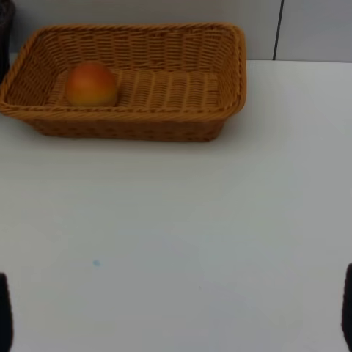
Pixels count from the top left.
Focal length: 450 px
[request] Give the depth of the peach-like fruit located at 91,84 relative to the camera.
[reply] around 22.1in
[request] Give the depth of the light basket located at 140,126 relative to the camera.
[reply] around 21.1in
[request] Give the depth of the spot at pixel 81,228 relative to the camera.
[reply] around 18.7in
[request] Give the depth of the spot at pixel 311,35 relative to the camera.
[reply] around 25.8in
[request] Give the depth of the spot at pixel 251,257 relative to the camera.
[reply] around 17.6in
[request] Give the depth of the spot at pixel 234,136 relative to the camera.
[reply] around 22.6in
